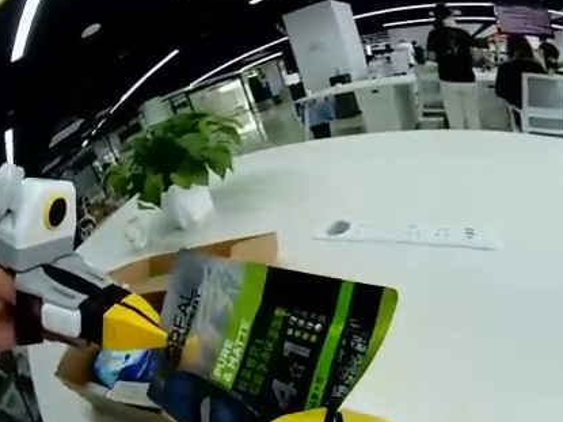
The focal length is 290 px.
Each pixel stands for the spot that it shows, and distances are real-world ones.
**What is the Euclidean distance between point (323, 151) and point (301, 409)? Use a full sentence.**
The actual distance between point (323, 151) and point (301, 409) is close to 34.7 inches.

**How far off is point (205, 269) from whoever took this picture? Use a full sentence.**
Point (205, 269) appears at a camera distance of 7.4 inches.

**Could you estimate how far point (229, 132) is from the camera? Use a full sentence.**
The distance between the camera and point (229, 132) comes out to 29.3 inches.

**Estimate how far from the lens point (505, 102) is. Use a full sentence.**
Point (505, 102) sits 76.8 inches from the camera.

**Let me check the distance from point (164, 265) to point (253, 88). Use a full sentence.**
Measured point to point, point (164, 265) and point (253, 88) are 255.3 inches apart.

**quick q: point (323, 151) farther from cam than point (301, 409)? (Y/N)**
Y

